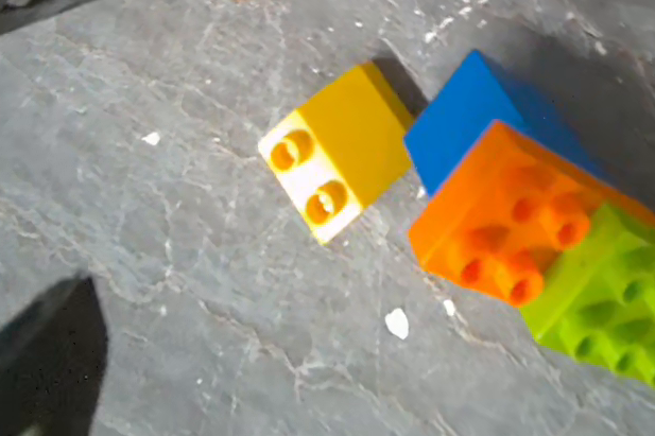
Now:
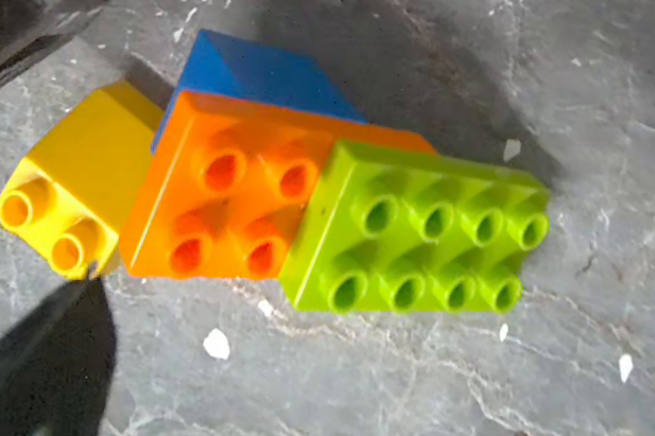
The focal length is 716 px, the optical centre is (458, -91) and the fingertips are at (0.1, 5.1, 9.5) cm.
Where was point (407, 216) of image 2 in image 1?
[649, 294]
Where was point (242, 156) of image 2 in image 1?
[538, 197]
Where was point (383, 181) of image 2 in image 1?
[639, 256]
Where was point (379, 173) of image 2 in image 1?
[638, 247]
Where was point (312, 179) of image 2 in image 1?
[581, 233]
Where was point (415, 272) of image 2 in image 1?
[634, 342]
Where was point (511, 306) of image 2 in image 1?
out of view
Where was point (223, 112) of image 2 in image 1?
[528, 151]
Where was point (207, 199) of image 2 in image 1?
[496, 224]
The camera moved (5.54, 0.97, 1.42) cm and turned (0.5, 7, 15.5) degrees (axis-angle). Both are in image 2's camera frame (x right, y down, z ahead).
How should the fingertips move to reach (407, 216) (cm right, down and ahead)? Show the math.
In image 1: (649, 294)
Lens distortion: small
Without the rotation = (649, 294) rotated by (-0.5, -7, -15.5) degrees = (652, 238)
Shift in x = 652 - 407 = 245 px
Pixels from centre = 652 - 458 = 194 px
Depth = (focal length * move right - pixels from centre * move ahead) / shift = (716 * 5.54 - 194 * 1.42) / 245 = (3966.64 - 275.48) / 245 = 3691.16 / 245 = 15.1 cm
Right of the camera: about -1.1 cm
Down from the camera: about 6.1 cm
Offset = (right, down, depth) - fingertips = (-1.1, 6.1, 15.1) - (0.1, 5.1, 9.5) = (-1.2, 1.0, 5.6) cm
Is that point where the fingertips would close? no
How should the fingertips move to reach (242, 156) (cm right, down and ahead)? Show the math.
In image 1: (538, 197)
Lens distortion: small
Without the rotation = (538, 197) rotated by (-0.5, -7, -15.5) degrees = (525, 181)
Shift in x = 525 - 242 = 283 px
Pixels from centre = 525 - 458 = 67 px
Depth = (focal length * move right - pixels from centre * move ahead) / shift = (716 * 5.54 - 67 * 1.42) / 283 = (3966.64 - 95.14) / 283 = 3871.5 / 283 = 13.7 cm
Right of the camera: about -4.1 cm
Down from the camera: about 4.4 cm
Offset = (right, down, depth) - fingertips = (-4.1, 4.4, 13.7) - (0.1, 5.1, 9.5) = (-4.2, -0.7, 4.2) cm
Is that point where the fingertips would close? no
